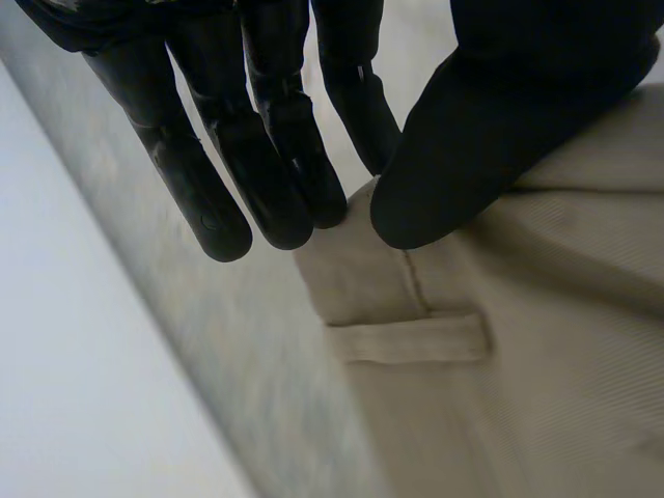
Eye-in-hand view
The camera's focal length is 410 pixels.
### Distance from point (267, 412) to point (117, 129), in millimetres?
517 millimetres

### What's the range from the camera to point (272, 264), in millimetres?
540 millimetres

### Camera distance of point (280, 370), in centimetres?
50.1 centimetres

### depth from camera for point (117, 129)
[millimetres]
670 millimetres

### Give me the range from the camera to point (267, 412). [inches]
19.4 inches

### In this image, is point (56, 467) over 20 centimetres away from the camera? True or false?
true

